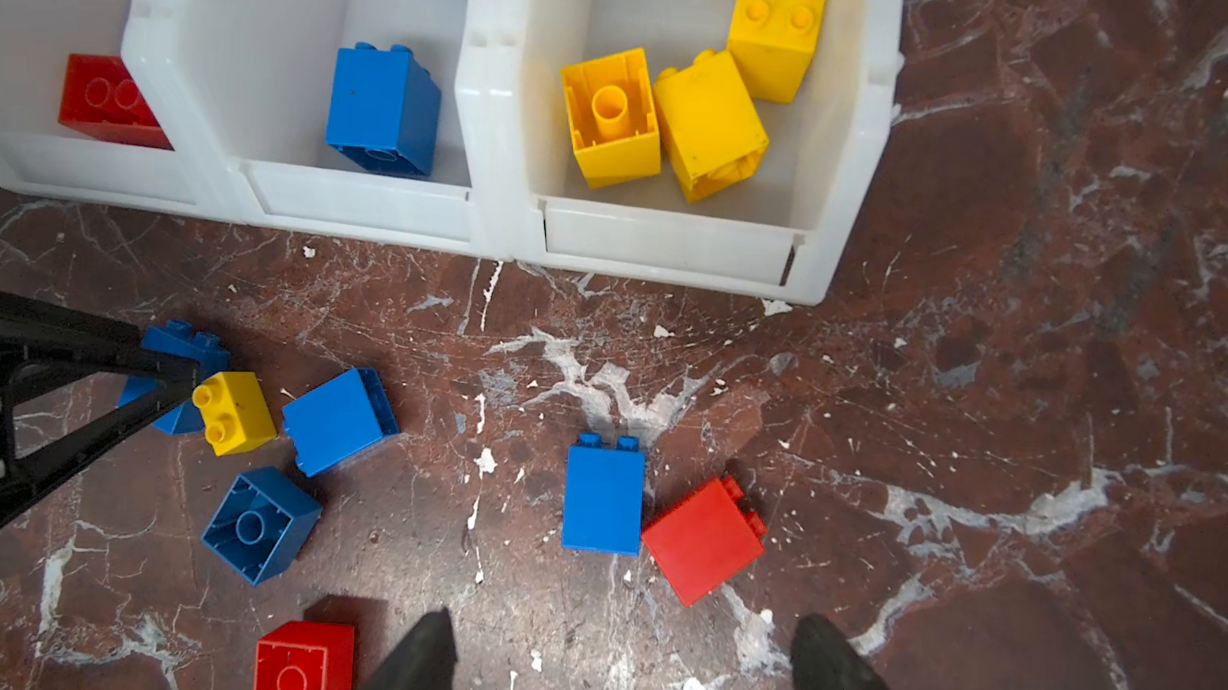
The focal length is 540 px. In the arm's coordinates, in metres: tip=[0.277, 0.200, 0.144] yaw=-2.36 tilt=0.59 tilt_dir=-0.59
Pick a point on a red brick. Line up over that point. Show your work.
Red brick: pixel (702, 540)
Spot straight below the gripper: (662, 493)
Gap right in the picture ≈ 0.016 m
Gap up in the picture ≈ -0.013 m
Picture right, in the arm's axes = (cos(yaw), sin(yaw)) = (cos(-2.36), sin(-2.36)) = (-0.710, -0.704)
Picture up, in the arm's axes = (-sin(yaw), cos(yaw)) = (0.704, -0.710)
Move = gap right × picture right + gap up × picture up = 0.016 × (-0.710, -0.704) + (-0.013) × (0.704, -0.710) = (-0.021, -0.002) m
Target = tip + move = (0.277, 0.200) + (-0.021, -0.002) = (0.256, 0.198) m
Length of the move = √((-0.021)² + (-0.002)²) = 0.021 m
Lined up to begin with (within 0.02 m)? 0.021 ≥ 0.02, so no
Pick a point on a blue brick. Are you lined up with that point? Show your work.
Blue brick: pixel (604, 499)
Spot straight below the gripper: (662, 493)
Gap right in the picture ≈ -0.023 m
Gap up in the picture ≈ 0.000 m
Picture right, in the arm's axes = (cos(yaw), sin(yaw)) = (cos(-2.36), sin(-2.36)) = (-0.710, -0.704)
Picture up, in the arm's axes = (-sin(yaw), cos(yaw)) = (0.704, -0.710)
Move = gap right × picture right + gap up × picture up = -0.023 × (-0.710, -0.704) + 0.000 × (0.704, -0.710) = (0.016, 0.016) m
Target = tip + move = (0.277, 0.200) + (0.016, 0.016) = (0.293, 0.216) m
Length of the move = √(0.016² + 0.016²) = 0.023 m
Lined up (within 0.02 m)? 0.023 ≥ 0.02, so no
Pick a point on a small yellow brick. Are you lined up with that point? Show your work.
Small yellow brick: pixel (234, 412)
Spot straight below the gripper: (662, 493)
Gap right in the picture ≈ -0.187 m
Gap up in the picture ≈ 0.030 m
Picture right, in the arm's axes = (cos(yaw), sin(yaw)) = (cos(-2.36), sin(-2.36)) = (-0.710, -0.704)
Picture up, in the arm's axes = (-sin(yaw), cos(yaw)) = (0.704, -0.710)
Move = gap right × picture right + gap up × picture up = -0.187 × (-0.710, -0.704) + 0.030 × (0.704, -0.710) = (0.154, 0.110) m
Target = tip + move = (0.277, 0.200) + (0.154, 0.110) = (0.431, 0.310) m
Length of the move = √(0.154² + 0.110²) = 0.189 m
Lined up (within 0.02 m)? 0.189 ≥ 0.02, so no
